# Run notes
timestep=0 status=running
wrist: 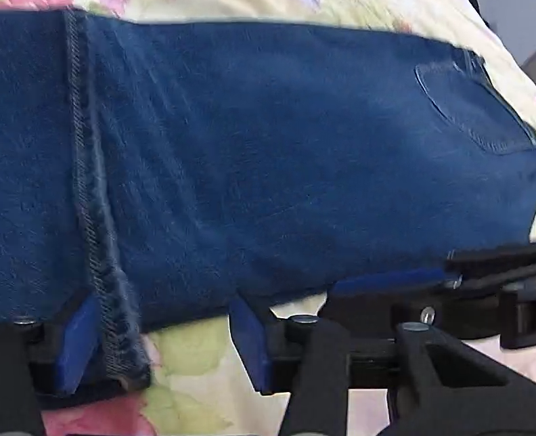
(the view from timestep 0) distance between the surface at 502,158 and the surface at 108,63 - 16.9 inches
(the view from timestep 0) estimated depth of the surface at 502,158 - 19.9 inches
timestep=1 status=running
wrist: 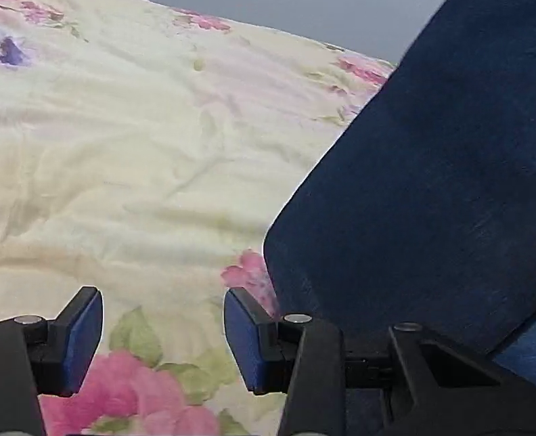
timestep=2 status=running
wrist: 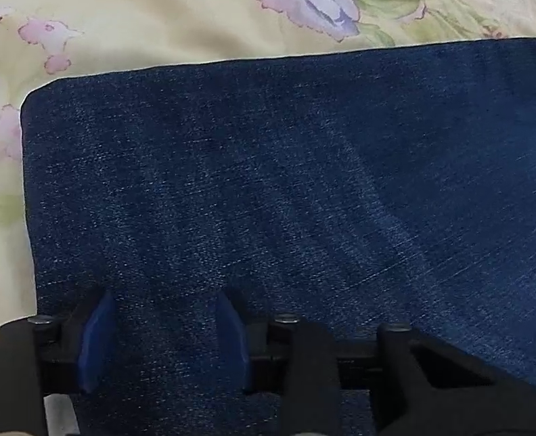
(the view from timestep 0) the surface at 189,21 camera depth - 12.9 inches
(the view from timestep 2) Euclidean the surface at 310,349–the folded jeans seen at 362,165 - 5.8 inches
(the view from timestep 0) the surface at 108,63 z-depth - 10.0 inches
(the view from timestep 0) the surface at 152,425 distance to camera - 7.0 inches
